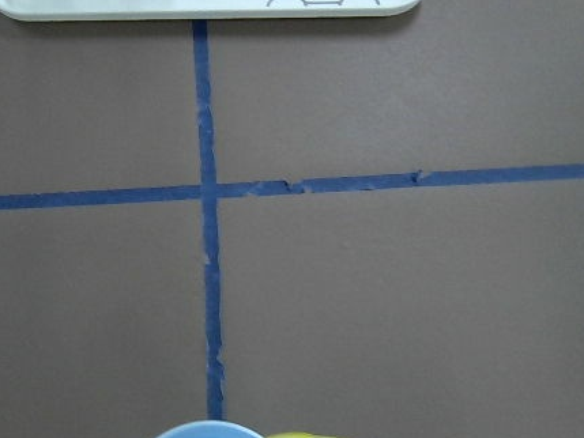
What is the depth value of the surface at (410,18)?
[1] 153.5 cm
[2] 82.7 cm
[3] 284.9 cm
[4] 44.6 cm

[4] 44.6 cm

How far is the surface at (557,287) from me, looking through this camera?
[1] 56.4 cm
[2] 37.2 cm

[2] 37.2 cm

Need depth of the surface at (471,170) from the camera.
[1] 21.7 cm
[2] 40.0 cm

[2] 40.0 cm

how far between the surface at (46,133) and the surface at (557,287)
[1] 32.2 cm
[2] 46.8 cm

[1] 32.2 cm

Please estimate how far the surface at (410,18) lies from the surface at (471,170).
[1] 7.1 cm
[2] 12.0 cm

[2] 12.0 cm

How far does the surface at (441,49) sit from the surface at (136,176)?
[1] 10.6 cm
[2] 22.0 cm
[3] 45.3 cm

[2] 22.0 cm

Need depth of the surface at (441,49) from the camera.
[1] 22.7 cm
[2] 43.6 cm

[2] 43.6 cm

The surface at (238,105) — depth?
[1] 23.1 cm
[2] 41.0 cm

[2] 41.0 cm

